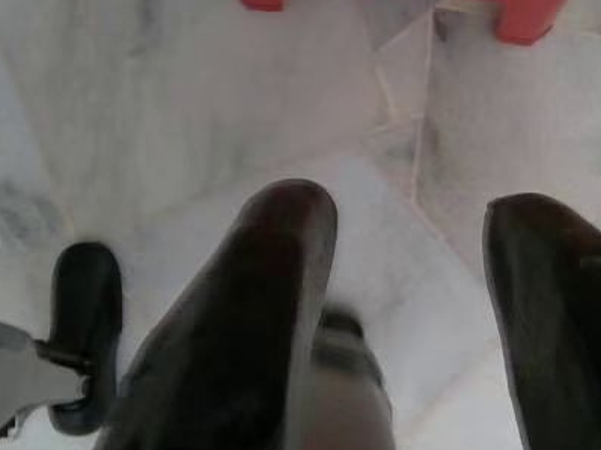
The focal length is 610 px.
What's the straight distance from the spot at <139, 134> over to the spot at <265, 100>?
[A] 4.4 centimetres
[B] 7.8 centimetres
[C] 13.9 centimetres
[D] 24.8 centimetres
[C] 13.9 centimetres
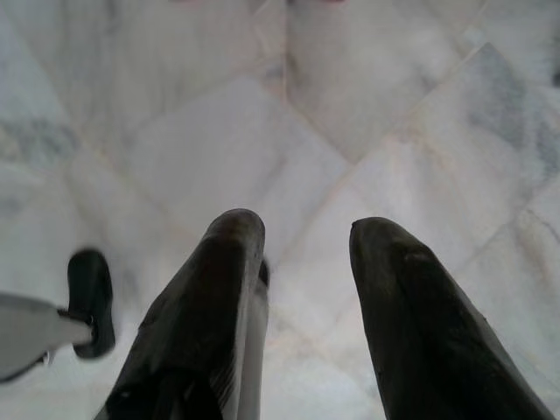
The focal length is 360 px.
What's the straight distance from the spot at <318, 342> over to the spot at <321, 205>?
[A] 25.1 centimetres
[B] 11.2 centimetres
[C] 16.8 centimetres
[A] 25.1 centimetres
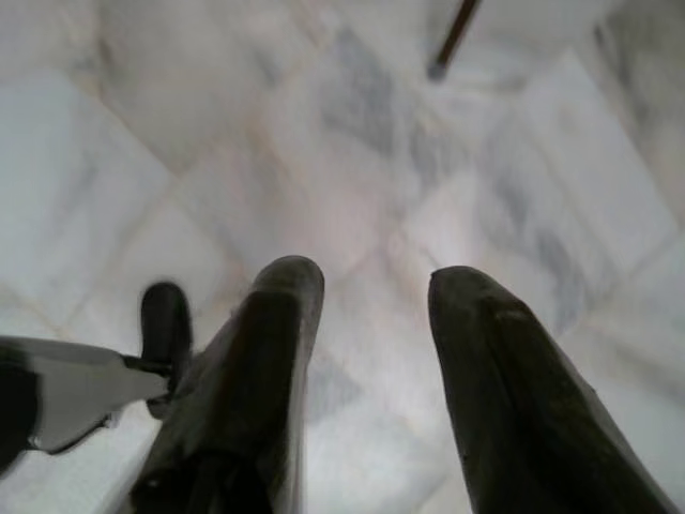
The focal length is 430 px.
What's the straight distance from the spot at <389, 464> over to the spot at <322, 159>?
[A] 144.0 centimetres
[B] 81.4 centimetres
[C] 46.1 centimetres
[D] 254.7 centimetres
[C] 46.1 centimetres
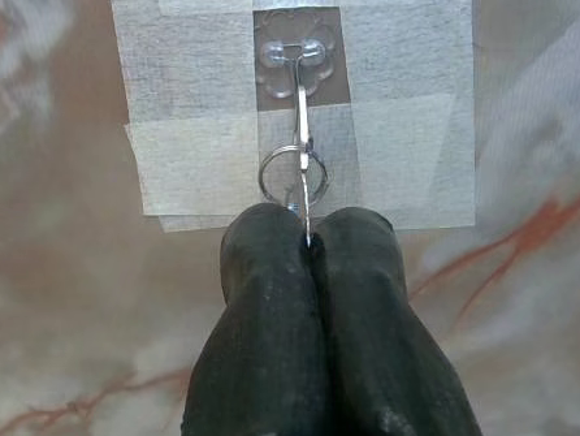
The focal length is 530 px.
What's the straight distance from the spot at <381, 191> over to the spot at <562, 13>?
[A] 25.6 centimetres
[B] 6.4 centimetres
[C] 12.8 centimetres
[B] 6.4 centimetres
